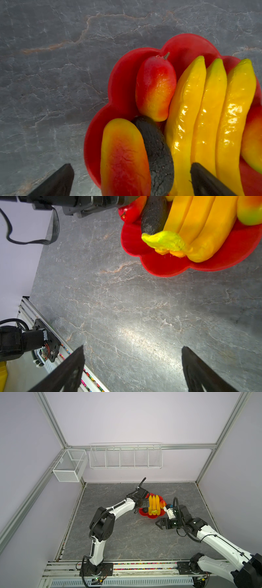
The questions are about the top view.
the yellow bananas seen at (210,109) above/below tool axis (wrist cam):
up 1.6 cm
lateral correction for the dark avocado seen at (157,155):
right 3.3 cm
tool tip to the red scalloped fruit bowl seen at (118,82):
8.6 cm
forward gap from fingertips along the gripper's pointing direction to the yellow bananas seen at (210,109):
6.6 cm
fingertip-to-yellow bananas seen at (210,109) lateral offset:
right 10.4 cm
